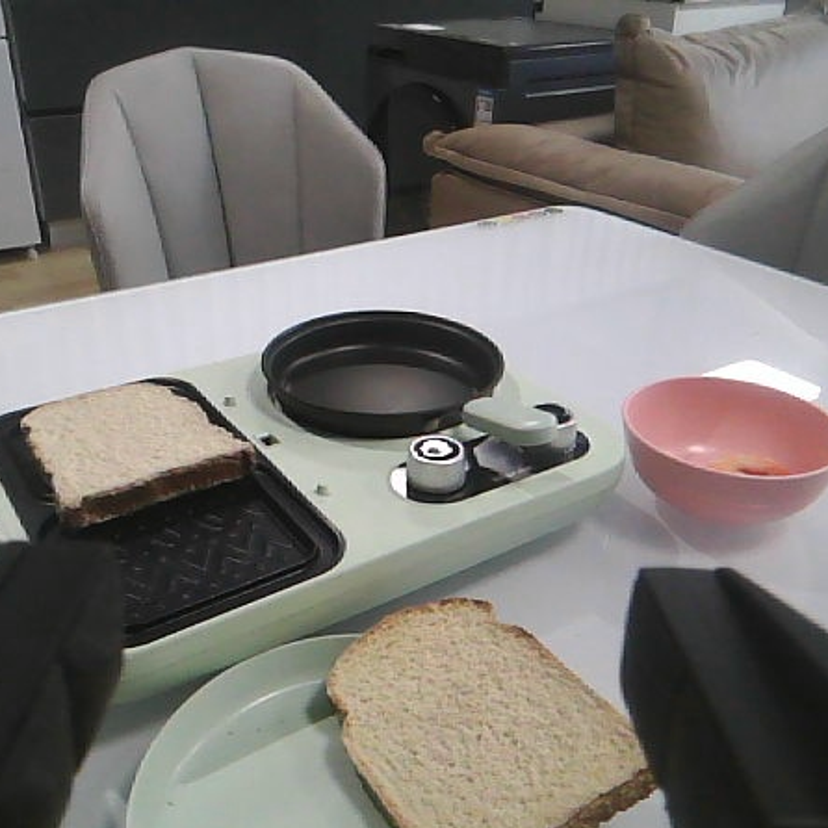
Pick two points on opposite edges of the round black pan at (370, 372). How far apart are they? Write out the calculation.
Real size ≈ 15.7 cm
Edges: (264, 374), (500, 374)
Apparent size = 500 - 264 = 236 px
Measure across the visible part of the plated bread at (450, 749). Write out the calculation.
Real size ≈ 10.4 cm
Edges: (375, 795), (573, 674)
Apparent size = √((573 - 375)² + (795 - 674)²) = 232 px
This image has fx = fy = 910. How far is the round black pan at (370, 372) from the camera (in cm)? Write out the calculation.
Depth = focal length · real size / apparent size = 910 · 15.7 / 236 = 60.5 cm
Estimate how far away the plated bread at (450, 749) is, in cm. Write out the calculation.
Depth = focal length · real size / apparent size = 910 · 10.4 / 232 = 40.8 cm
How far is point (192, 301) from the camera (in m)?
0.91
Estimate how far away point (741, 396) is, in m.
0.63
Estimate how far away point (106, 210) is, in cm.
128.5
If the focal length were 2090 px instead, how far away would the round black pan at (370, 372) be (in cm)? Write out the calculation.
Depth = focal length · real size / apparent size = 2090 · 15.7 / 236 = 139.0 cm
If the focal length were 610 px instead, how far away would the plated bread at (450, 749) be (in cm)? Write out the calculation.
Depth = focal length · real size / apparent size = 610 · 10.4 / 232 = 27.3 cm
